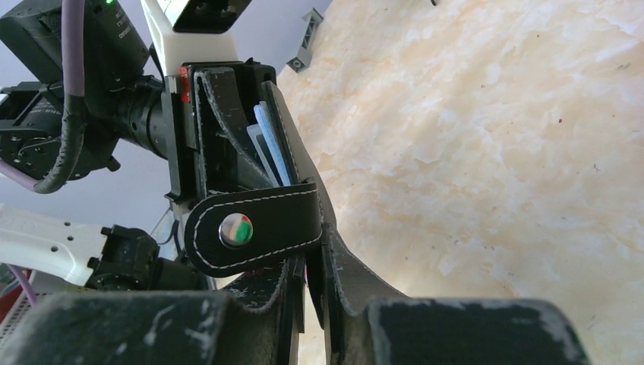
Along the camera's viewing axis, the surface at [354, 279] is 84 mm out.
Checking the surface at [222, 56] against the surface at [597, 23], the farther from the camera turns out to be the surface at [597, 23].
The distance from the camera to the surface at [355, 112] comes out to 436 mm.
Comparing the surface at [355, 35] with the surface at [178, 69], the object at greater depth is the surface at [355, 35].
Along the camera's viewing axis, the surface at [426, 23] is 417 mm out.
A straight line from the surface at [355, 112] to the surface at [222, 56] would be 250 mm long.
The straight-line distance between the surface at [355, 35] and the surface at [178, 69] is 411 mm.
